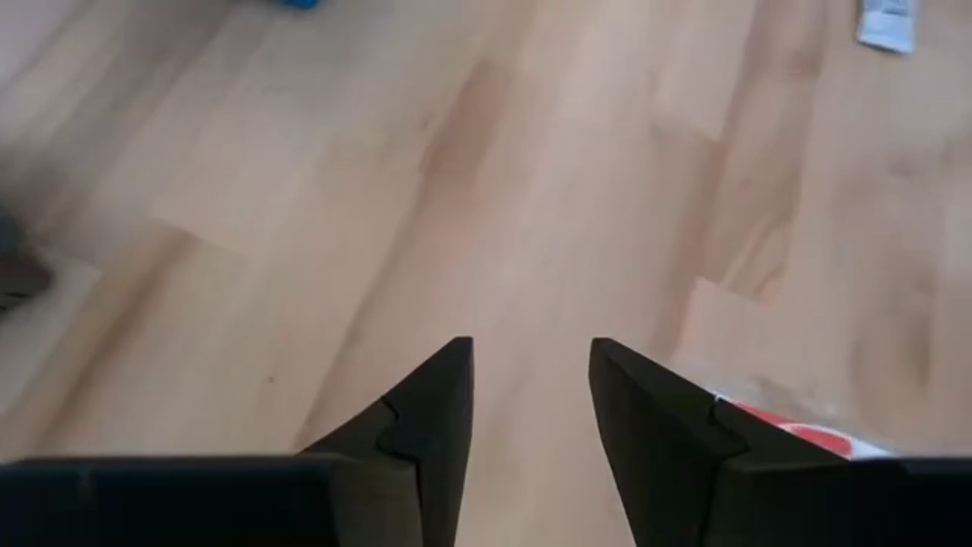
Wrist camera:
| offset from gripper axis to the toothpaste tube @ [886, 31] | right 242 millimeters; up 98 millimeters |
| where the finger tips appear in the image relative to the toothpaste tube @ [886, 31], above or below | below |
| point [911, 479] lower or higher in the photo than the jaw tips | lower |
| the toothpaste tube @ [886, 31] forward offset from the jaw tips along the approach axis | 251 millimeters |
